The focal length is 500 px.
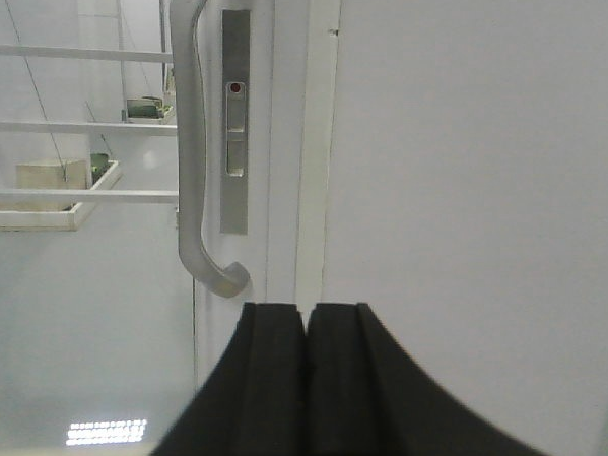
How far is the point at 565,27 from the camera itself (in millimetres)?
490

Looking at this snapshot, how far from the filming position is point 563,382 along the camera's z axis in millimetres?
646

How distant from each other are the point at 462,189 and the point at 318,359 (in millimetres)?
481

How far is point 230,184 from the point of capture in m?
0.493

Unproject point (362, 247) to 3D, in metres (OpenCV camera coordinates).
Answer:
(0.064, 0.021, 0.550)

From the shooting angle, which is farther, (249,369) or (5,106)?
(5,106)

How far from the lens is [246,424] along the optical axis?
2.98 inches

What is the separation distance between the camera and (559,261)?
58.3cm

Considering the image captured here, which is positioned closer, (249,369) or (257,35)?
(249,369)

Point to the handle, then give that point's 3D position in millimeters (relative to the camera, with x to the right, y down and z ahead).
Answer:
(192, 151), at (-96, -66, 430)

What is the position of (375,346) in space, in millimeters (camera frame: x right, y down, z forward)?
(13, 22, 96)

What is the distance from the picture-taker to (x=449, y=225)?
0.555 meters

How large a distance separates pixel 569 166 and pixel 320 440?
555 millimetres

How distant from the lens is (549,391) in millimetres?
648

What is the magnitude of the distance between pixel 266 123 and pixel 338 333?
1.302 feet

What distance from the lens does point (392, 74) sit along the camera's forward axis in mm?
489

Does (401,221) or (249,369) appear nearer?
(249,369)

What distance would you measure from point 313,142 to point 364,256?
0.464 ft
